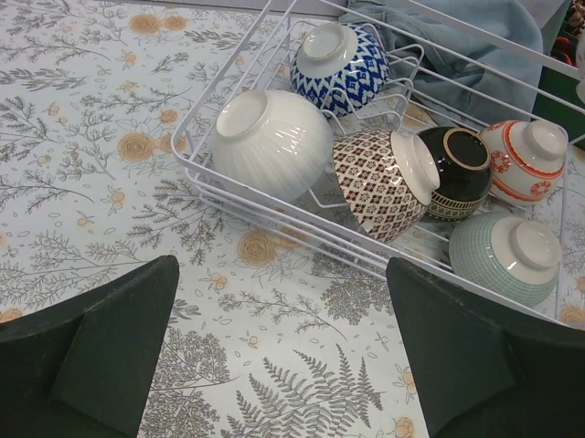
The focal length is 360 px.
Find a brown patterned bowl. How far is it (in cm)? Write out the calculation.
Location: (387, 172)
Edges: (370, 132), (408, 227)
Span in pixels = √((408 - 370)² + (227 - 132)²) = 102 px
Physical span ≈ 9.1 cm
Depth = focal length · physical span / span in pixels = 360 · 9.1 / 102 = 32.1 cm
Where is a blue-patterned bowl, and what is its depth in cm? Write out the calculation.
Location: (340, 57)
Edges: (303, 42), (377, 93)
Span in pixels = √((377 - 303)² + (93 - 42)²) = 90 px
Physical span ≈ 9.6 cm
Depth = focal length · physical span / span in pixels = 360 · 9.6 / 90 = 38.4 cm
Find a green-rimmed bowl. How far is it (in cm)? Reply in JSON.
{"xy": [506, 253], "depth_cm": 33.8}
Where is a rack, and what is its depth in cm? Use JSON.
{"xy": [395, 109], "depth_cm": 48.3}
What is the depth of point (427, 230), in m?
0.42
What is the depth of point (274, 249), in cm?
38.1
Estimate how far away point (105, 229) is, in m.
0.36
